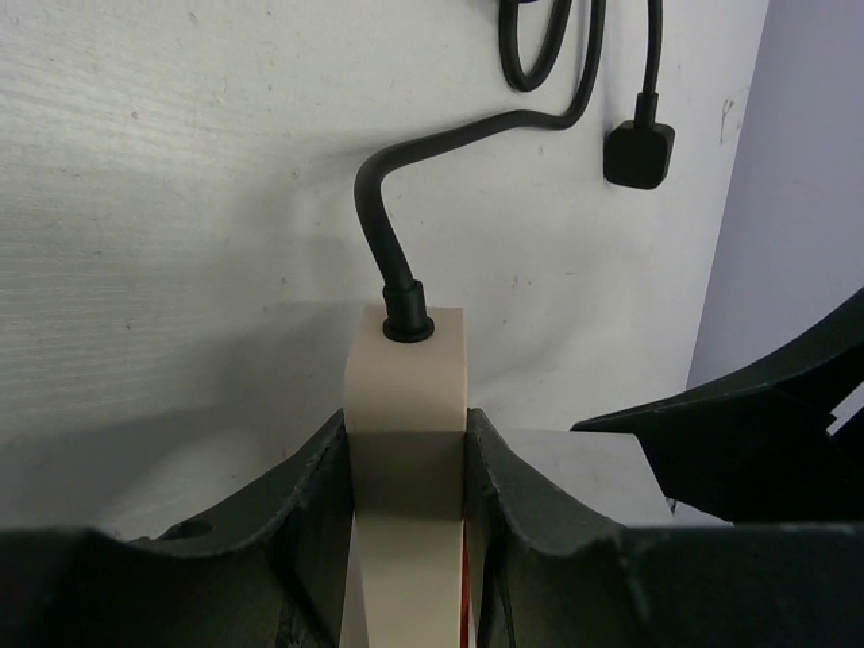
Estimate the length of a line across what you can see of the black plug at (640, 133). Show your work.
Actual span ≈ 5.1 cm
Edges: (630, 187), (648, 95)
Span in pixels = √((648 - 630)² + (187 - 95)²) = 94 px
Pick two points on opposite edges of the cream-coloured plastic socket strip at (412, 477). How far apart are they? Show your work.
Actual span ≈ 2.6 cm
Edges: (353, 477), (462, 477)
Span in pixels = 462 - 353 = 109 px
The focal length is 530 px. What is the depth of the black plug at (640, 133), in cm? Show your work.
Depth = focal length × actual span / span in pixels = 530 × 5.1 / 94 = 28.8 cm
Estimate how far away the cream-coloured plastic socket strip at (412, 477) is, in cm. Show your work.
Depth = focal length × actual span / span in pixels = 530 × 2.6 / 109 = 12.6 cm
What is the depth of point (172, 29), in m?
0.118
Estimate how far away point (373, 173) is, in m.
0.145
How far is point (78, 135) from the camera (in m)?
0.108
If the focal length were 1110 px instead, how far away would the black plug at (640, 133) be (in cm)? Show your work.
Depth = focal length × actual span / span in pixels = 1110 × 5.1 / 94 = 60.2 cm
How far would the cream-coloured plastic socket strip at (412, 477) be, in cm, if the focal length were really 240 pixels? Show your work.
Depth = focal length × actual span / span in pixels = 240 × 2.6 / 109 = 5.7 cm
